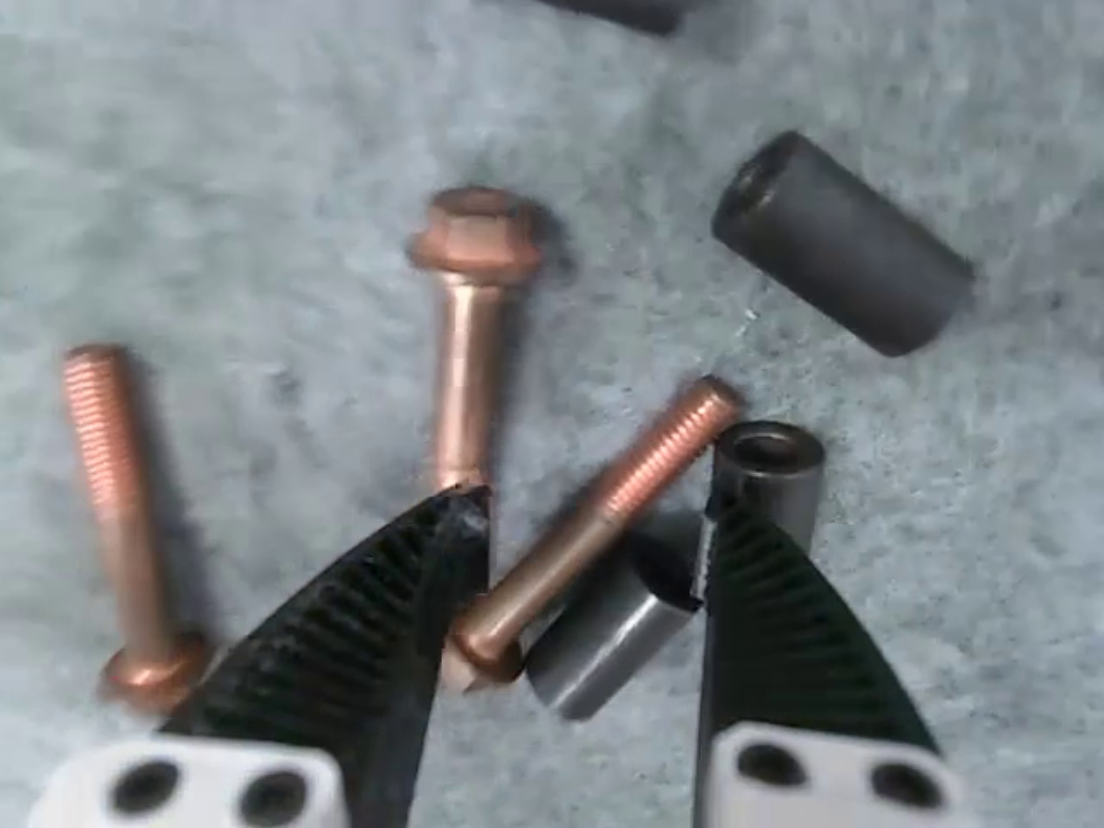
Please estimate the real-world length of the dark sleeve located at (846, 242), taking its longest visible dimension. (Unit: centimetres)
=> 3.7 centimetres
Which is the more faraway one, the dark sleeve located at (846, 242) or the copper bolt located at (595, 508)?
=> the copper bolt
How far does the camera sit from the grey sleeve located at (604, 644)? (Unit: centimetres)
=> 14.4 centimetres
